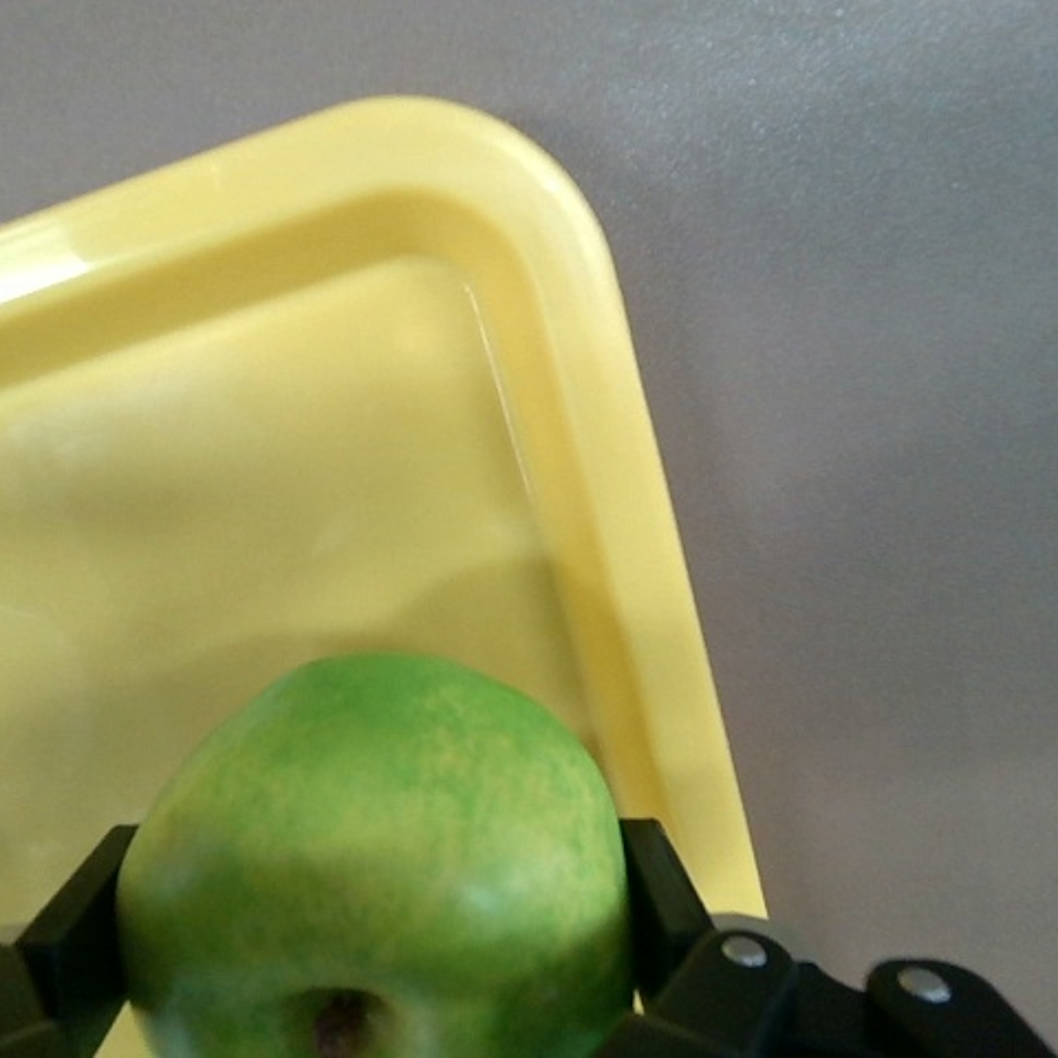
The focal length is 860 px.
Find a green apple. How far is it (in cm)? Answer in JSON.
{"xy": [378, 871], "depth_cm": 11.1}
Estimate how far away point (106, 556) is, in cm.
18.8
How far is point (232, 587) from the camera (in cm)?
18.8
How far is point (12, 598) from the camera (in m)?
0.192
